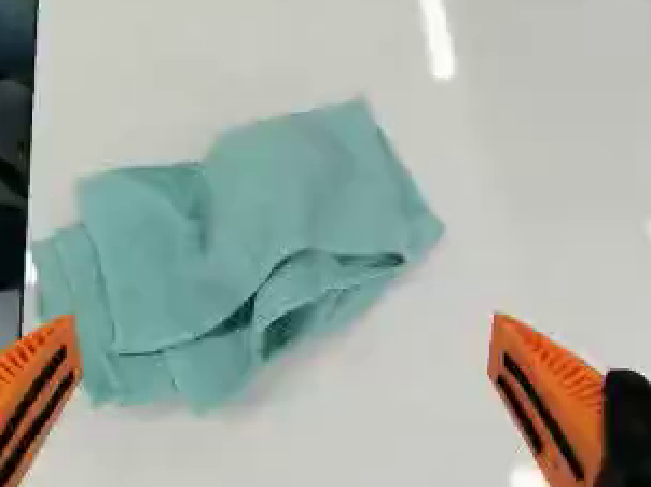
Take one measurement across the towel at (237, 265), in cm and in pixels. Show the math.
Physical span ≈ 13.4 cm
Endpoints: (173, 164), (288, 346)
Span in the image = √((288 - 173)² + (346 - 164)²) = 215 px
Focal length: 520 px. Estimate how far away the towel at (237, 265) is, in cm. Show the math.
Distance from the camera = focal length · physical span / span in the image = 520 · 13.4 / 215 = 32.4 cm
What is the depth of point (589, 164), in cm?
35.9
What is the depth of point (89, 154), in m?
0.348
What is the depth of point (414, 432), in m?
0.302
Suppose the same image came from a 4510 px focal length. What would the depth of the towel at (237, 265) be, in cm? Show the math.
Distance from the camera = focal length · physical span / span in the image = 4510 · 13.4 / 215 = 281.1 cm
